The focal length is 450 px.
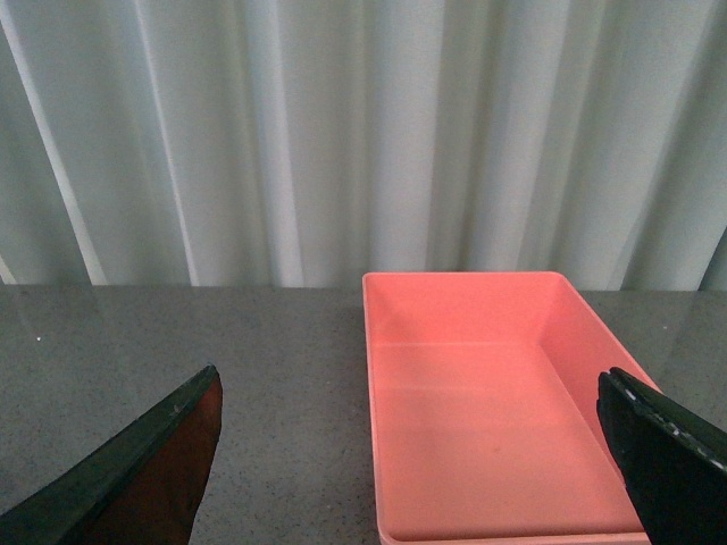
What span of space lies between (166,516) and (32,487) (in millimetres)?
447

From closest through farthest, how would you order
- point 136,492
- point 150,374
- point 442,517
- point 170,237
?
point 136,492
point 442,517
point 150,374
point 170,237

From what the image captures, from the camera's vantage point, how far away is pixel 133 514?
6.9 cm

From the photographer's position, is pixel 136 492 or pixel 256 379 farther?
pixel 256 379

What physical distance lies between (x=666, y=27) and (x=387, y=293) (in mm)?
446

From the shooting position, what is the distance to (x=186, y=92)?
0.570m

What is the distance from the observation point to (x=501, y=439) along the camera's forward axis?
448 mm

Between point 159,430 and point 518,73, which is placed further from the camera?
point 518,73

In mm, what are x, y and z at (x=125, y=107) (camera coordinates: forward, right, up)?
(609, -323, 232)

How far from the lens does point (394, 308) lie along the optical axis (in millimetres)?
560

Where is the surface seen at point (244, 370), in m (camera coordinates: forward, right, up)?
(0.539, -0.141, -0.111)

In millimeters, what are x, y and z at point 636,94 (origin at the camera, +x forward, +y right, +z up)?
(561, 342, 230)

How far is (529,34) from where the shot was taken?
53.0 cm

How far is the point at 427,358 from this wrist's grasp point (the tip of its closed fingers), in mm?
467

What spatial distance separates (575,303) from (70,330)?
0.640 metres

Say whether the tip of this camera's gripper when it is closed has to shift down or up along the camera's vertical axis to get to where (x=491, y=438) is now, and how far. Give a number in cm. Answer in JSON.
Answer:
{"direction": "down", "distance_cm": 13.8}

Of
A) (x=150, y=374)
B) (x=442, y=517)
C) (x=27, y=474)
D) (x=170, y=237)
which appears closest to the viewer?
(x=442, y=517)

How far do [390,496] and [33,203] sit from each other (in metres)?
0.653

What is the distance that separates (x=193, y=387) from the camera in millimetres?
88

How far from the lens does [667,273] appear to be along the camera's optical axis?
0.692 meters

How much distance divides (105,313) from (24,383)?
143 mm

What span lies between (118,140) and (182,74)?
0.147 m

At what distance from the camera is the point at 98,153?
62.0 centimetres

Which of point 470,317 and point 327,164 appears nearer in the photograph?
point 470,317

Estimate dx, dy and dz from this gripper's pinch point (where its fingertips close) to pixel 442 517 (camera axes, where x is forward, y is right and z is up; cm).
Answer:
(27.9, 5.9, -18.0)

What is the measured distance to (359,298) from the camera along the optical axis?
680 millimetres

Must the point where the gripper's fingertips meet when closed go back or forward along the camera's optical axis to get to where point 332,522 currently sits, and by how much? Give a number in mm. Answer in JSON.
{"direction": "forward", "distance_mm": 275}
